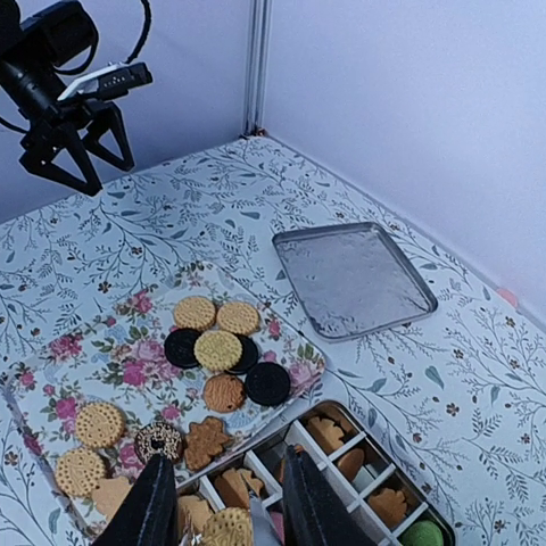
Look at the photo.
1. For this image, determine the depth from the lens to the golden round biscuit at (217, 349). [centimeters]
38.4 centimeters.
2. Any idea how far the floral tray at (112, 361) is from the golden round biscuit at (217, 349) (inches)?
4.5 inches.
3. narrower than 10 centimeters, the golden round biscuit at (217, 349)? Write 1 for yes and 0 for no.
1
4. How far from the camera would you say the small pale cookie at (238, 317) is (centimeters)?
42.8 centimeters.
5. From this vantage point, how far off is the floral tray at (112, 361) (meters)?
0.393 meters.
